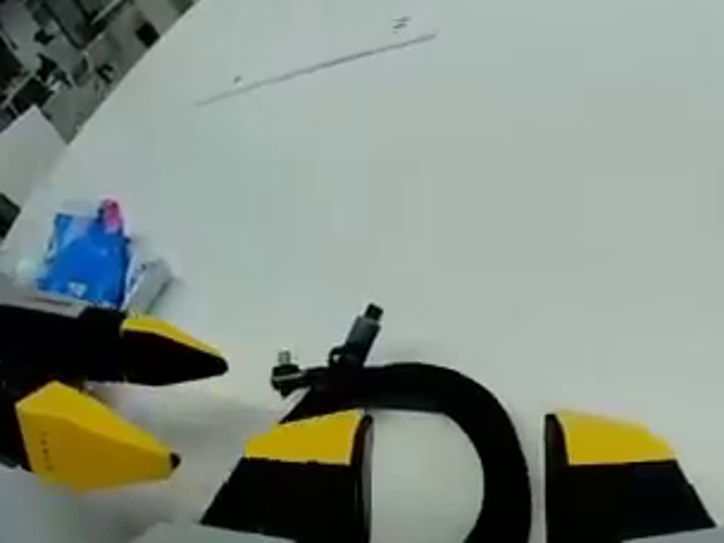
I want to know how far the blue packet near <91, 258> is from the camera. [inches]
14 inches
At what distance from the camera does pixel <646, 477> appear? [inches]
3 inches
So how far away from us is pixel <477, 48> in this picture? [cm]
31 centimeters
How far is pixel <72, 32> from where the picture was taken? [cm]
435 centimeters
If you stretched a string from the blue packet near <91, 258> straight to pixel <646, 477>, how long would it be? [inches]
16 inches
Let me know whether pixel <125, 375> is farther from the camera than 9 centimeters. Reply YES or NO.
YES
